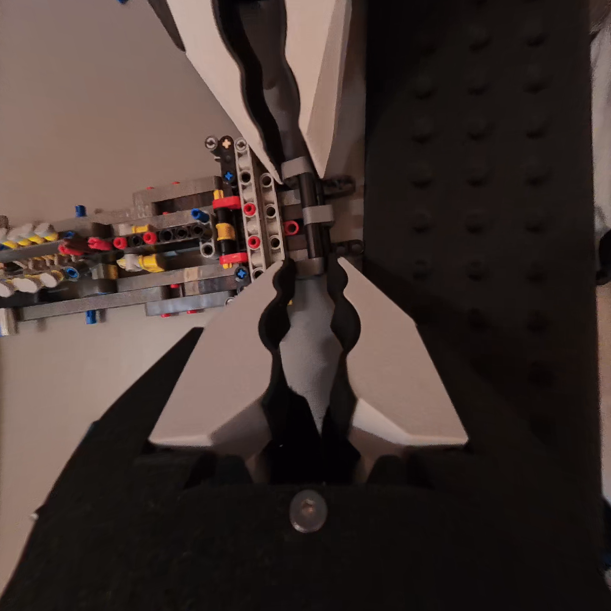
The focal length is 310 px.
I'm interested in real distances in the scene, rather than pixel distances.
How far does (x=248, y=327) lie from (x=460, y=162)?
122 mm

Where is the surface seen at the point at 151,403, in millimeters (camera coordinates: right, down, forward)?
(-36, 23, 73)

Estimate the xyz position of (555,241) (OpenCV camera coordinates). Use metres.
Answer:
(0.107, -0.028, 0.128)

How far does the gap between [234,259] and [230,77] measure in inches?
3.01

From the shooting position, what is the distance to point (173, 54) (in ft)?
0.619

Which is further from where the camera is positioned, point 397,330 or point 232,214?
point 232,214

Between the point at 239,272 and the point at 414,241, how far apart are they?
8.6cm

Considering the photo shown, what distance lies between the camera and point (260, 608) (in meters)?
0.041

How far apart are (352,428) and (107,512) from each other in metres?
0.049

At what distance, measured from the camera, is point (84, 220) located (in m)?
0.174

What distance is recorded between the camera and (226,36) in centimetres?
11.7

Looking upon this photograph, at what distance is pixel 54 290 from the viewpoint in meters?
0.186

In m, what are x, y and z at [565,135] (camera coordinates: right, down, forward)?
(0.114, -0.074, 0.129)

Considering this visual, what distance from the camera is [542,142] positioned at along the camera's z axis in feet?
0.428

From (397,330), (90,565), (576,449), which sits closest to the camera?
(90,565)

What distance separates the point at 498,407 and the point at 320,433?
10.8 cm

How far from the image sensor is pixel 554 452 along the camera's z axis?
124mm

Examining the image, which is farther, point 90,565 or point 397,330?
point 397,330

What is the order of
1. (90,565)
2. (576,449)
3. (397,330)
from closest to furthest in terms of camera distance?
(90,565) → (397,330) → (576,449)

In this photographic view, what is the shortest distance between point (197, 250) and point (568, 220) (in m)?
0.179

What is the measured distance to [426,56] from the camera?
0.141 meters

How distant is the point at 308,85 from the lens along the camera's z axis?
11.8 cm
